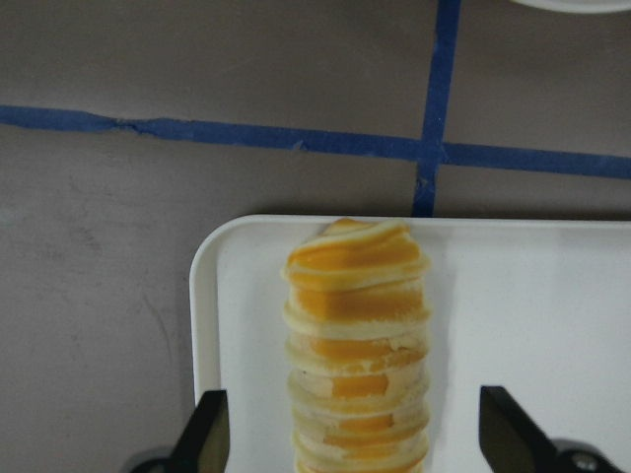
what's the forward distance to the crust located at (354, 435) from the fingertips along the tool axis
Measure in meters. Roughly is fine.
0.04
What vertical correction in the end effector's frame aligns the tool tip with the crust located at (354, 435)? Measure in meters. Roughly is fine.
0.03 down
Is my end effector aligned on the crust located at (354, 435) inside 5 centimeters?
yep
